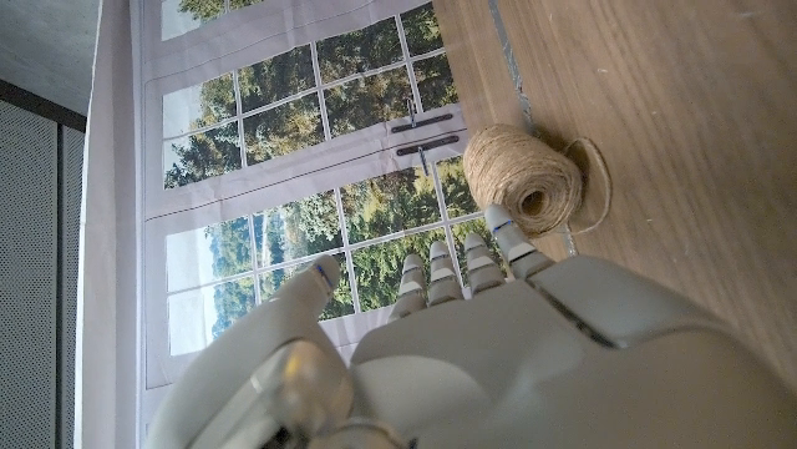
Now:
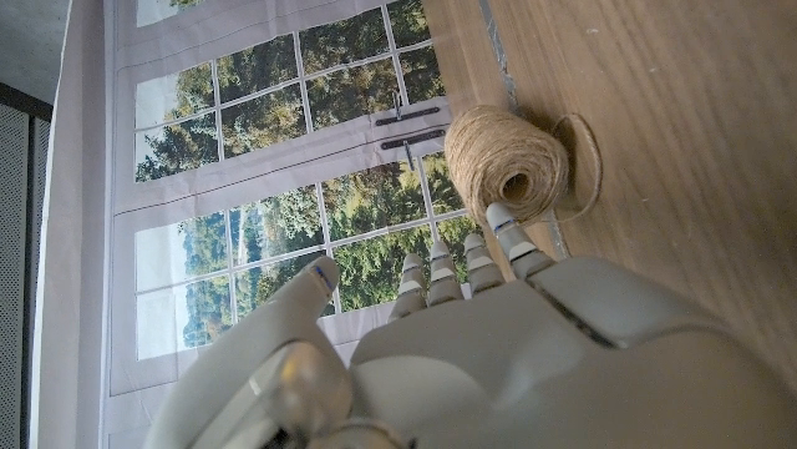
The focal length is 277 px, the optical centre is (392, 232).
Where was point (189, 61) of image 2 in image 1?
[212, 72]
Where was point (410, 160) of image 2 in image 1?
[424, 166]
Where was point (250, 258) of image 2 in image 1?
[274, 261]
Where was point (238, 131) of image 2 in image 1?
[259, 139]
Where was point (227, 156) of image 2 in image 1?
[249, 163]
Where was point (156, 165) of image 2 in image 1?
[183, 172]
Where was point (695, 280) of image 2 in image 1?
[692, 291]
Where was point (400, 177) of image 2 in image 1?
[415, 182]
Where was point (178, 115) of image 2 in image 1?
[203, 124]
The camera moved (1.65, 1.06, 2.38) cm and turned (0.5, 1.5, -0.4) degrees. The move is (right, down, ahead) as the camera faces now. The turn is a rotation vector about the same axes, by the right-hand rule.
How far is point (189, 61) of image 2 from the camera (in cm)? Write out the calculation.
Same point in image 1: (212, 72)
Lens distortion: small, but non-square pixels can throw off triangulation
Depth ≈ 64.3 cm
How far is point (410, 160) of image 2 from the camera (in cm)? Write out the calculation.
Same point in image 1: (424, 166)
Lens distortion: small
Corrected for the turn = (424, 166) rotated by (-0.5, -1.5, 0.4) degrees = (417, 169)
Disparity in y = 169 - 160 = 9 px, too small to triangulate
Depth ≈ 52.8 cm
